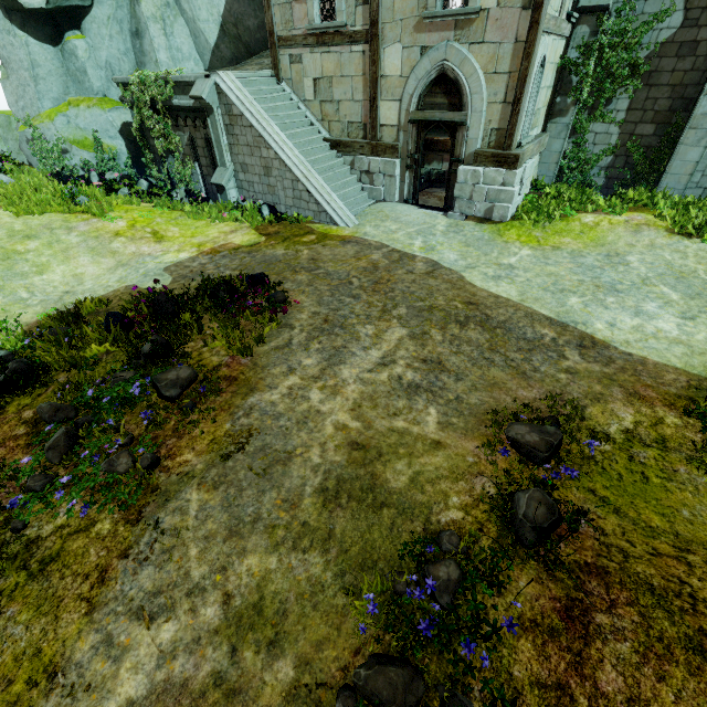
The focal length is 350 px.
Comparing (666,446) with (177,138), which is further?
(177,138)

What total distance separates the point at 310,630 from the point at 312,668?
0.85ft

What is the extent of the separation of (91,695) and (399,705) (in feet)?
7.97

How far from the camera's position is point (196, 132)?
12594mm

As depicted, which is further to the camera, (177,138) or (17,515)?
(177,138)

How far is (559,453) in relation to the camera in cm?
436

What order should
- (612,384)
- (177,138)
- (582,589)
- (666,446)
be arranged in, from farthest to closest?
(177,138), (612,384), (666,446), (582,589)

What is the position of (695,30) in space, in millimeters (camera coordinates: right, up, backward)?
(9355, 8841, -9672)

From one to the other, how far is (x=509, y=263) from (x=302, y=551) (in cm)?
790

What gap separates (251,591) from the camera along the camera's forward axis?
131 inches

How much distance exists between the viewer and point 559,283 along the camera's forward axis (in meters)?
7.83

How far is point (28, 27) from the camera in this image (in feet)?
44.4

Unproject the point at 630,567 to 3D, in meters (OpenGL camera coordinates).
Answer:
(2.55, -1.97, -3.26)

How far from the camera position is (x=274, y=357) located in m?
6.05

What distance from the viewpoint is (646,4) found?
9938 millimetres

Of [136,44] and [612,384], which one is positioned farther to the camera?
[136,44]

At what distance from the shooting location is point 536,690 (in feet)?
8.65

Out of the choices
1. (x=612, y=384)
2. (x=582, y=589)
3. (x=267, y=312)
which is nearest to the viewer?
(x=582, y=589)

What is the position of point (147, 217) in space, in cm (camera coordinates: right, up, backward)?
(-633, 419, -1087)

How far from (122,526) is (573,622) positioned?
4.46m

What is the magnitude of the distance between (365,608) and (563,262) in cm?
869

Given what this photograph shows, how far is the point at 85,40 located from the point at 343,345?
18.3 m

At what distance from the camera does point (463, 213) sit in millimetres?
10859
